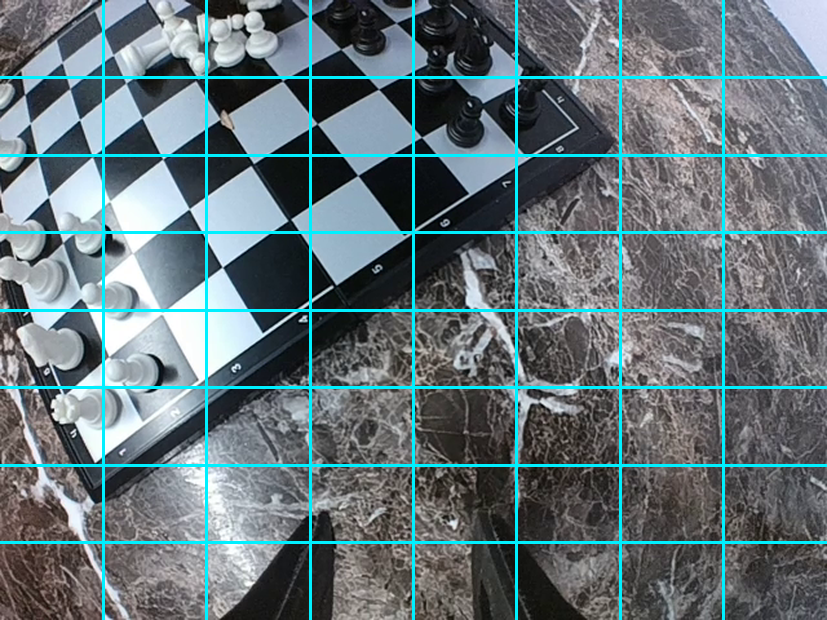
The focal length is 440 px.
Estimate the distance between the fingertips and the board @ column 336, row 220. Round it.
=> 12 centimeters
